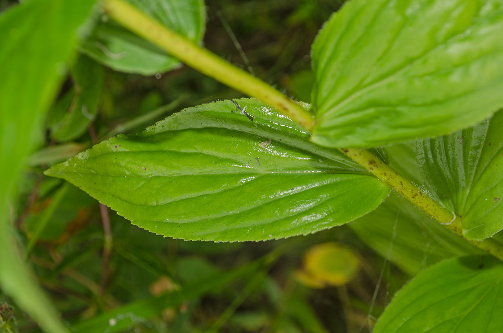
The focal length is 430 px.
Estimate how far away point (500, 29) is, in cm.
6.6
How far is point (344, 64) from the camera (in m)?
0.075
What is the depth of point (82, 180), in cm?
9.2
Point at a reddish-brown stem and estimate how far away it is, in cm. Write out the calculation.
Pixel: (105, 229)
Opposite edges: (91, 123), (103, 294)
Span in the image = √((103 - 91)² + (294 - 123)²) = 171 px
Real span ≈ 5.7 cm
Depth = focal length · real span / span in the image = 430 · 5.7 / 171 = 14.3 cm
